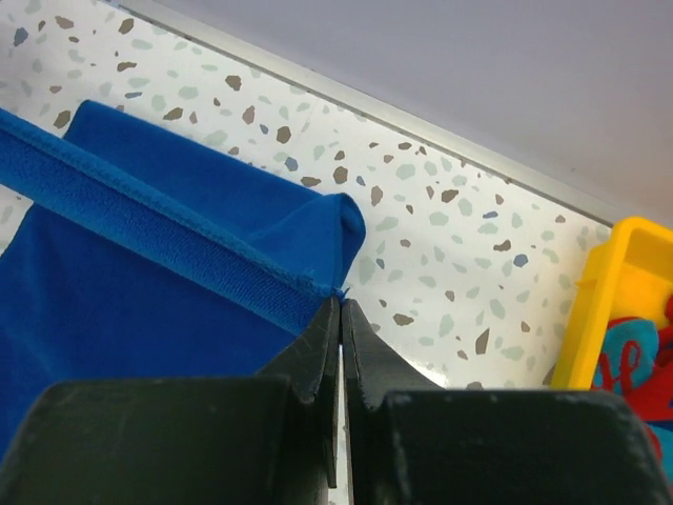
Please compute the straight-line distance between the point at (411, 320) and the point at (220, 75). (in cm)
I get 31.4 cm.
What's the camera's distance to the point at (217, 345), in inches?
Somewhere near 14.4 in.
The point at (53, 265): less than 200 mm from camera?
No.
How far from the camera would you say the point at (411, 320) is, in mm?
Estimated at 389 mm.
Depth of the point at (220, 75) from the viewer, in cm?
The depth is 42.4 cm.
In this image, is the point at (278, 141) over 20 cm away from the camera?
Yes.
